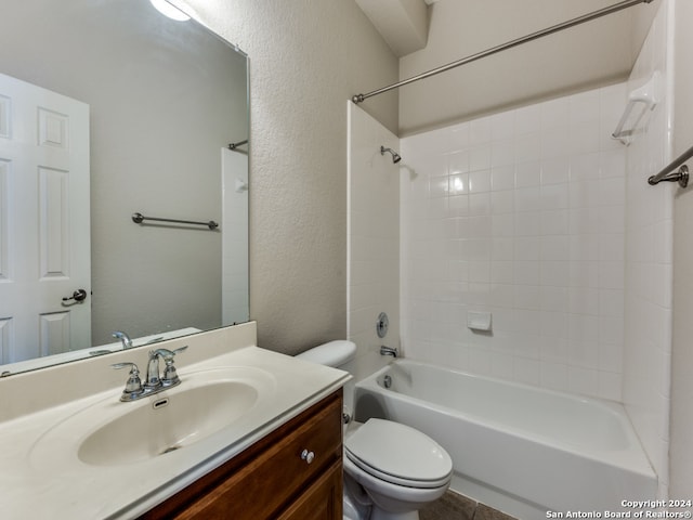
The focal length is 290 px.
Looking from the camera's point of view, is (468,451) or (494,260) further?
(494,260)

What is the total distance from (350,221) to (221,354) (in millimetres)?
985

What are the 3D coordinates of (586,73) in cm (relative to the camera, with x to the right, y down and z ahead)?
(135, -105, 161)

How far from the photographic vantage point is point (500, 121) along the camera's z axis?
72.1 inches

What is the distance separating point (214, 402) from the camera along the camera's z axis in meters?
0.82

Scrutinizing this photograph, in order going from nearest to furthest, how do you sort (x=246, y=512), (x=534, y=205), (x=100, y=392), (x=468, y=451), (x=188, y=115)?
1. (x=246, y=512)
2. (x=100, y=392)
3. (x=188, y=115)
4. (x=468, y=451)
5. (x=534, y=205)

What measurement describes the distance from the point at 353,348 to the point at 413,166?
145cm

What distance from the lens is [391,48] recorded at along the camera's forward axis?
2.10 meters

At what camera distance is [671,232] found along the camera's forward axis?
40.4 inches

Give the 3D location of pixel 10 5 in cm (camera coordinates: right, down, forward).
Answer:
(-77, -58, 66)

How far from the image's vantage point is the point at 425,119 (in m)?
2.11

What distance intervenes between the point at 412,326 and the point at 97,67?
2.08 m

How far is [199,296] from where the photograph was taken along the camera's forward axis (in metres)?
1.02

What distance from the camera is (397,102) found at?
219 centimetres

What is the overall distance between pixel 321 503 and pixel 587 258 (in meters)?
1.78

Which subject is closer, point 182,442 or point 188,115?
point 182,442

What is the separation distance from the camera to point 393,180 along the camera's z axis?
2.13 meters

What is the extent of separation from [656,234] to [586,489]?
105cm

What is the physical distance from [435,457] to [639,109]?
1.78 m

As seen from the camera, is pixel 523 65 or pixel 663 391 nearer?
pixel 663 391

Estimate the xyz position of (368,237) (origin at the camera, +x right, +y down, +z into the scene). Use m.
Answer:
(0.14, -0.14, 1.85)

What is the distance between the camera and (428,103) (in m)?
2.09

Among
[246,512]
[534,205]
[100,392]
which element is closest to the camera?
[246,512]
